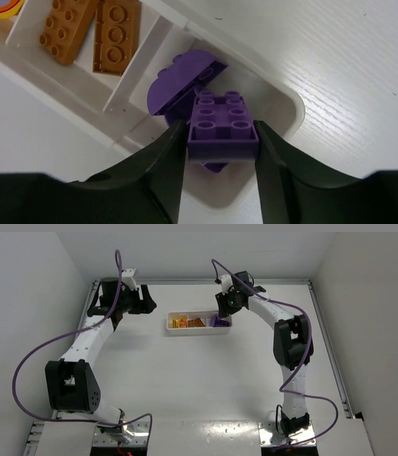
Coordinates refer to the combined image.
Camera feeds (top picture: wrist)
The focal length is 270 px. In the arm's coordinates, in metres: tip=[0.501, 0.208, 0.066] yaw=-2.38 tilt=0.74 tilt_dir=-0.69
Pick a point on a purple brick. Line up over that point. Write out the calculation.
Purple brick: pixel (221, 116)
Spot straight below the gripper: (219, 124)
Gap right in the picture ≈ 0.001 m
Gap up in the picture ≈ 0.006 m
Picture right, in the arm's axes = (cos(yaw), sin(yaw)) = (cos(-2.38), sin(-2.38)) = (-0.724, -0.690)
Picture up, in the arm's axes = (-sin(yaw), cos(yaw)) = (0.690, -0.724)
Move = gap right × picture right + gap up × picture up = 0.001 × (-0.724, -0.690) + 0.006 × (0.690, -0.724) = (0.003, -0.005) m
Target = tip + move = (0.501, 0.208) + (0.003, -0.005) = (0.504, 0.203) m
Distance to move = √(0.003² + (-0.005)²) = 0.006 m
Lined up to begin with (within 0.02 m)? 0.006 < 0.02, so yes
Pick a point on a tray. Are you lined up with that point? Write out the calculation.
Tray: pixel (171, 10)
Spot straight below the gripper: (219, 124)
Gap right in the picture ≈ -0.029 m
Gap up in the picture ≈ 0.064 m
Picture right, in the arm's axes = (cos(yaw), sin(yaw)) = (cos(-2.38), sin(-2.38)) = (-0.724, -0.690)
Picture up, in the arm's axes = (-sin(yaw), cos(yaw)) = (0.690, -0.724)
Move = gap right × picture right + gap up × picture up = -0.029 × (-0.724, -0.690) + 0.064 × (0.690, -0.724) = (0.065, -0.026) m
Target = tip + move = (0.501, 0.208) + (0.065, -0.026) = (0.566, 0.182) m
Distance to move = √(0.065² + (-0.026)²) = 0.070 m
Lined up (within 0.02 m)? 0.070 ≥ 0.02, so no
